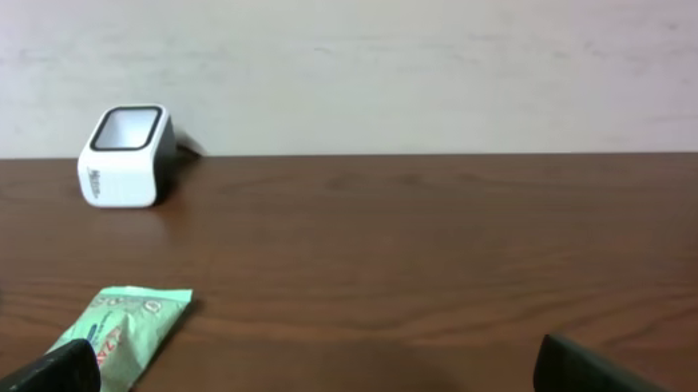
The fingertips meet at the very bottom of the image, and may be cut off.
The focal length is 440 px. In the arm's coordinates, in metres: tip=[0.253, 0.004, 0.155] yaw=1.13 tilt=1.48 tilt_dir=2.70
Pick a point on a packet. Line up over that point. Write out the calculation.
Packet: pixel (131, 315)
Going straight down, the gripper lands: below the picture
Offset right in the picture ≈ -0.131 m
Offset up in the picture ≈ 0.164 m
Picture right, in the arm's axes = (cos(yaw), sin(yaw)) = (cos(1.13), sin(1.13)) = (0.427, 0.904)
Picture up, in the arm's axes = (-sin(yaw), cos(yaw)) = (-0.904, 0.427)
Move = offset right * picture right + offset up * picture up = -0.131 * (0.427, 0.904) + 0.164 * (-0.904, 0.427) = (-0.204, -0.048) m
Goal = tip + move = (0.253, 0.004) + (-0.204, -0.048) = (0.049, -0.044) m
Distance to move = sqrt((-0.204)^2 + (-0.048)^2) = 0.210 m
Lined up before moving (within 0.02 m)? 0.210 >= 0.02, so no
